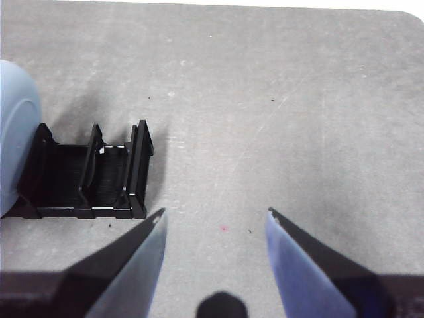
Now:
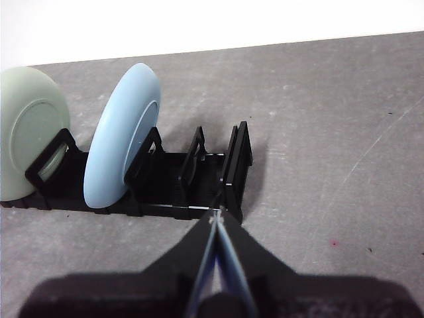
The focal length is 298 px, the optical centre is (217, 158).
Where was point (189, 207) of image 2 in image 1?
[92, 209]
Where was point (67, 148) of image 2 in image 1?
out of view
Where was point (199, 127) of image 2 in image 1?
[96, 125]
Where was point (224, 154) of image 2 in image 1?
[124, 147]
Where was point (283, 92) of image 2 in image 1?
[181, 69]
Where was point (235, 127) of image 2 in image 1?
[135, 126]
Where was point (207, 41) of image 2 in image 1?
out of view
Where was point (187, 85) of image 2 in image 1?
[73, 50]
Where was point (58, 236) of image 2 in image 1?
out of view
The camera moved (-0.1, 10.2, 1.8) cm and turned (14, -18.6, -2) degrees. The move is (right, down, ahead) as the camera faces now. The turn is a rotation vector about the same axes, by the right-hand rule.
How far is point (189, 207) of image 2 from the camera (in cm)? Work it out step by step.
Same point in image 1: (92, 209)
Lens distortion: small
Corrected for the turn = (92, 209) rotated by (-14, 18.6, 2) degrees = (188, 279)
Shift in y = 279 - 207 = 72 px
Pixels from centre = 279 - 158 = 121 px
Depth = (focal length · move down - pixels from centre · move ahead) / shift = (298 · 10.2 - 121 · 1.8) / 72 = (3039.6 - 217.8) / 72 = 2821.8 / 72 = 39.2 cm
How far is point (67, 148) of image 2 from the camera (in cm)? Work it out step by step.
Same point in image 1: out of view, so can't triangulate
Depth ≈ 51.3 cm
